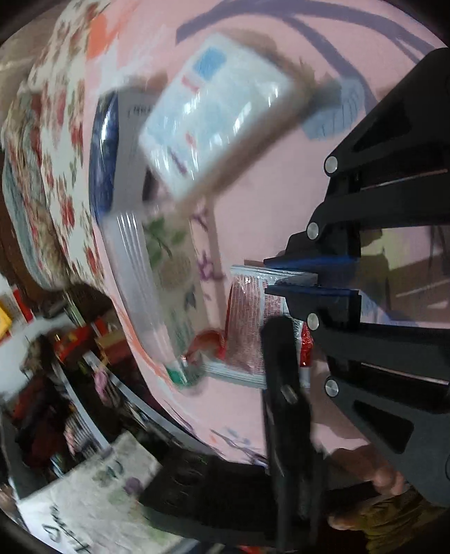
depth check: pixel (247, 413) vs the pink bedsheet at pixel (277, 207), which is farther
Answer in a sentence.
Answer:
Between pixel (247, 413) and the pink bedsheet at pixel (277, 207), the more distant from the lens is pixel (247, 413).
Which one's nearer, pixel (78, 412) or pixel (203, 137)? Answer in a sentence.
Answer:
The nearer to the camera, of pixel (78, 412) and pixel (203, 137), is pixel (203, 137).
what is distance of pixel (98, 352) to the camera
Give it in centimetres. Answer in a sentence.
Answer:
The distance from the camera to pixel (98, 352) comes out to 160.3 cm.
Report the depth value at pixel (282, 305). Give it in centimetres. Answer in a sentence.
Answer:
Seen from the camera, pixel (282, 305) lies at a depth of 13.0 cm.
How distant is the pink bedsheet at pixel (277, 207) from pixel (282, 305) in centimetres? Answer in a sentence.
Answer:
As the crow flies, pixel (282, 305) to the pink bedsheet at pixel (277, 207) is 6.0 cm.
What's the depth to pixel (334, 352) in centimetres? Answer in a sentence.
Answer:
Measured from the camera, pixel (334, 352) is 6.3 cm away.
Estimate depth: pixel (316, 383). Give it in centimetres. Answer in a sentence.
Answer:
The distance between the lens and pixel (316, 383) is 15.1 cm.
